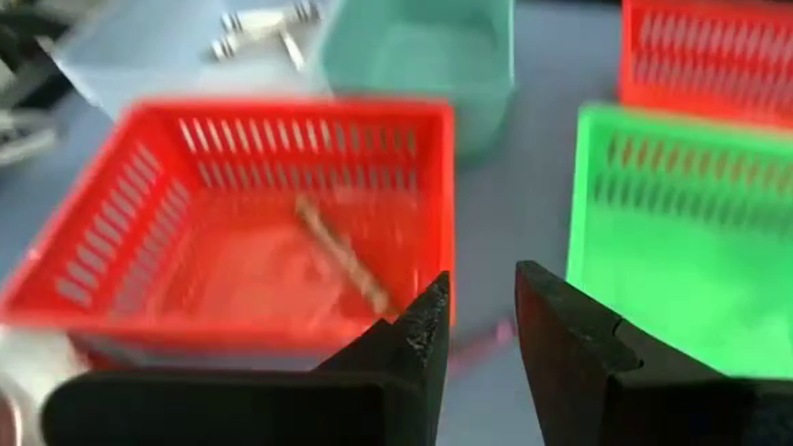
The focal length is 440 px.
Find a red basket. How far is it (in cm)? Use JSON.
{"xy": [175, 261], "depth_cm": 21.5}
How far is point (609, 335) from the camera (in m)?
0.067
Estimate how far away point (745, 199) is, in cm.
20.4
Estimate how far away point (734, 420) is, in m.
0.036
